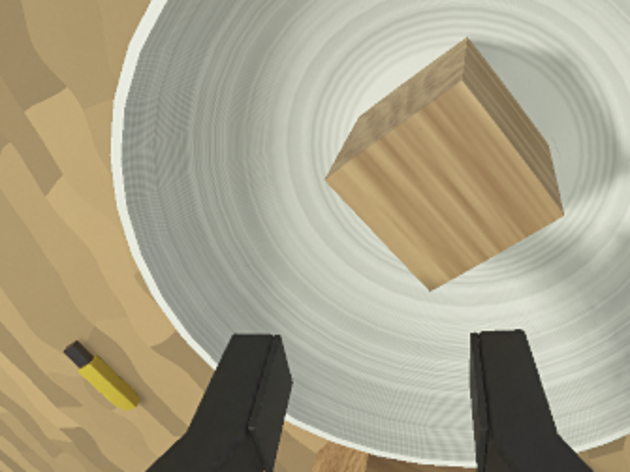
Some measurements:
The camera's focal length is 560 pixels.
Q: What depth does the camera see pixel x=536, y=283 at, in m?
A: 0.165
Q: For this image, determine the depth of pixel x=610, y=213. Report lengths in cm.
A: 14.6
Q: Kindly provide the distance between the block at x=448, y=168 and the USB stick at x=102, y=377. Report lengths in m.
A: 0.215
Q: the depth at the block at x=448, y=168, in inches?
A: 4.5
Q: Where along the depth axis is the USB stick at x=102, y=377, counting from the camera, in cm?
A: 26.1
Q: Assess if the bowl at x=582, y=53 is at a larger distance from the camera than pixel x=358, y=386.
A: No.
